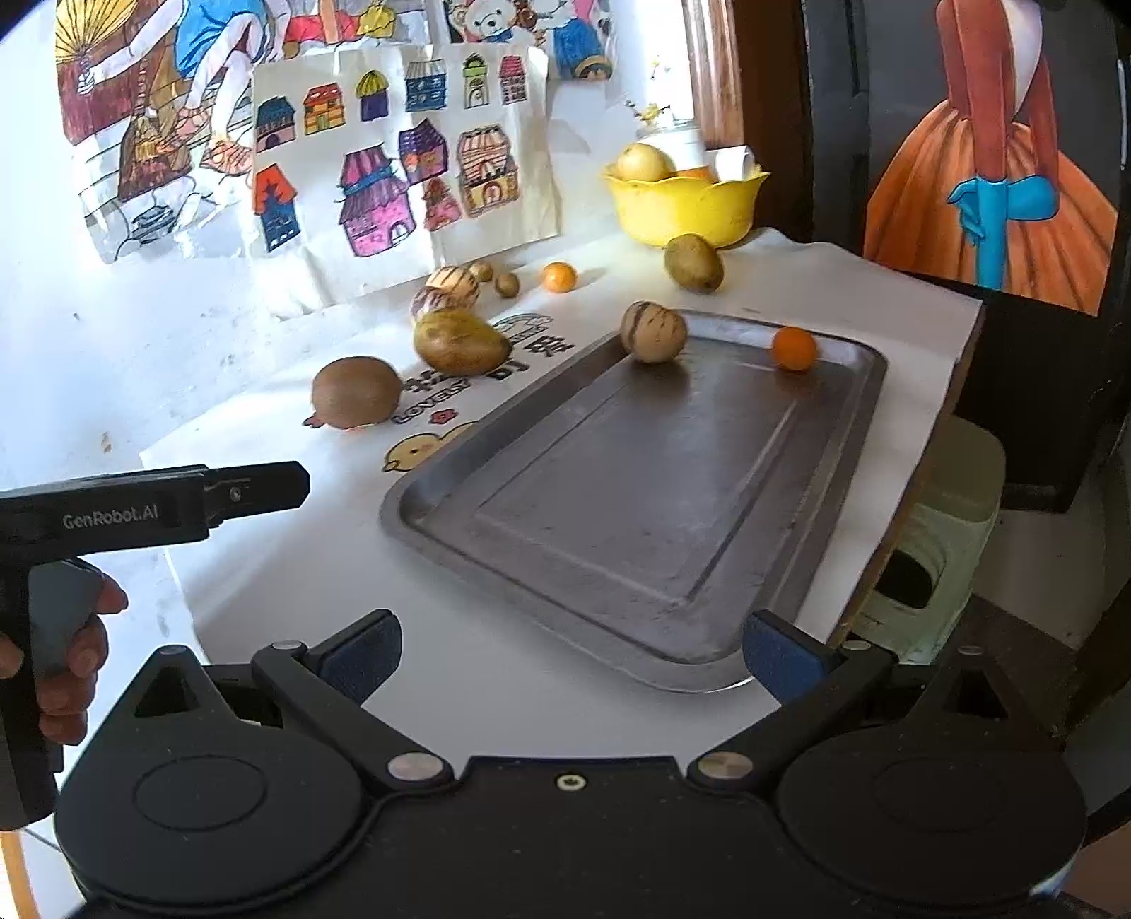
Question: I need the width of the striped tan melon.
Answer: Approx. 4.6cm

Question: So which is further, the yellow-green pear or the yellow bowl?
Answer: The yellow bowl

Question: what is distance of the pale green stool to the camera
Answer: Approx. 61.0cm

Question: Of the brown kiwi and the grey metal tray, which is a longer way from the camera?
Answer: The brown kiwi

